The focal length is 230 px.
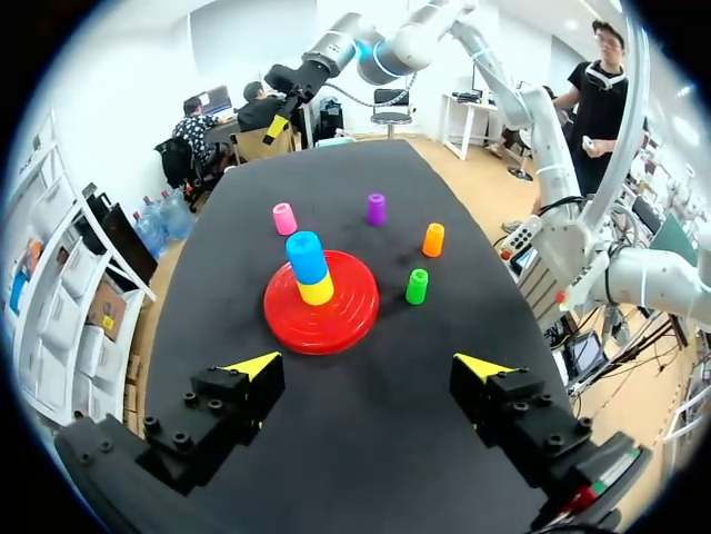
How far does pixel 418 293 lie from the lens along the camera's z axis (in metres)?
0.320

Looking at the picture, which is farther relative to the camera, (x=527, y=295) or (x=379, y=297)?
(x=527, y=295)

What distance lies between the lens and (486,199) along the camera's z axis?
1670mm

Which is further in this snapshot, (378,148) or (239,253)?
(378,148)

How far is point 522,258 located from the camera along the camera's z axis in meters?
0.825

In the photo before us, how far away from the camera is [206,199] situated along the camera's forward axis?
1920 millimetres

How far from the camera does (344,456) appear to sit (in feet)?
0.678

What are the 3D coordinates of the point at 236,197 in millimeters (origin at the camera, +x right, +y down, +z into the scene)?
(-377, -215, 578)

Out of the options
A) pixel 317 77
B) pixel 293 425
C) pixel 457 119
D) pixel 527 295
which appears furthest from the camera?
pixel 457 119

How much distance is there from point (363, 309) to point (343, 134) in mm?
2950

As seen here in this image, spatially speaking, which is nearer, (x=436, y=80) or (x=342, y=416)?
(x=342, y=416)

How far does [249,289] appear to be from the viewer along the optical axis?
36.5 centimetres

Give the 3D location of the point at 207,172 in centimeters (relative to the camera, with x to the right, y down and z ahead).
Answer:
(-150.1, -93.2, 168.8)

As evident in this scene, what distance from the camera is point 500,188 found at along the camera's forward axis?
1813 mm

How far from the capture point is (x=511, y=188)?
6.022 feet

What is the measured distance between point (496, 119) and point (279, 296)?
3.505 m

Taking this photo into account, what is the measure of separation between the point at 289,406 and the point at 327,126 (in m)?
2.908

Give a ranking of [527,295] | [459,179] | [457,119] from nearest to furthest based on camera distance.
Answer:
[527,295], [459,179], [457,119]

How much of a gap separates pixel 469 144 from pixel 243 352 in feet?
11.053

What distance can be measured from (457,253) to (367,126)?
297.1 centimetres

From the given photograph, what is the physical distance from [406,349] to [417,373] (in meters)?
0.036

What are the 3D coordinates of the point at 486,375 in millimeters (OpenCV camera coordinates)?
(49, 42, 80)

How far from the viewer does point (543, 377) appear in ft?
0.800
